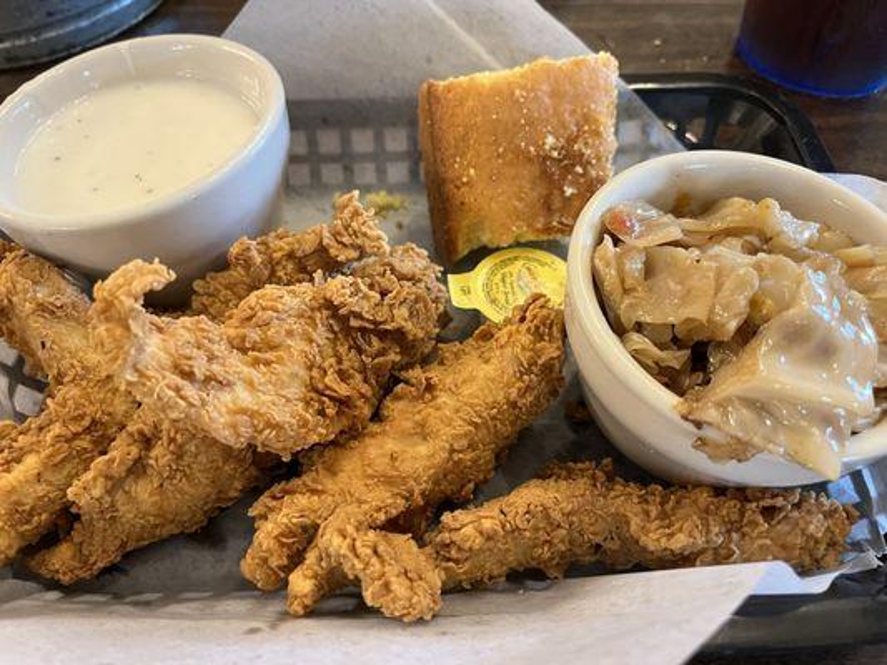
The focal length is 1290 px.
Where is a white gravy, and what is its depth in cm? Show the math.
Location: (130, 145)
Edges: (15, 182), (250, 107)
Size in pixels = √((250 - 15)² + (182 - 107)²) = 247 px
Physical size ≈ 7.5 cm
Distance from the camera = focal length × physical size / size in pixels = 1290 × 7.5 / 247 = 39.2 cm
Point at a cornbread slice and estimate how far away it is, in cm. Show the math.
Location: (516, 150)
Edges: (431, 220), (616, 67)
Size in pixels = √((616 - 431)² + (220 - 67)²) = 240 px
Physical size ≈ 7.9 cm
Distance from the camera = focal length × physical size / size in pixels = 1290 × 7.9 / 240 = 42.5 cm
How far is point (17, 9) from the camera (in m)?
0.499
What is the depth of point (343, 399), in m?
0.350
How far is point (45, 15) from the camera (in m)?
0.506
